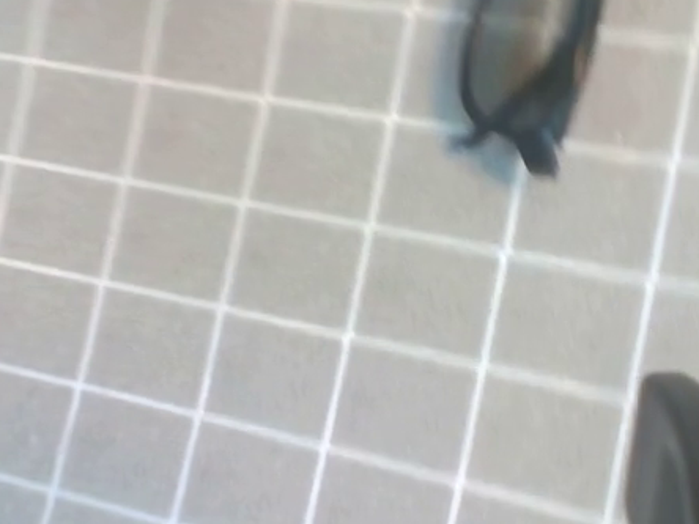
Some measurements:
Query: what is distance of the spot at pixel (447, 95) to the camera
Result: 34.7 cm
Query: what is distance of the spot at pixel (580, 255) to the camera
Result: 33.2 cm
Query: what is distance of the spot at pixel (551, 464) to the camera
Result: 32.5 cm
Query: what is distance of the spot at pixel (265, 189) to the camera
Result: 35.7 cm
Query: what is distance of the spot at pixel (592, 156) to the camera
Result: 33.5 cm
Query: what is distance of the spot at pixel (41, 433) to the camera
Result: 36.1 cm
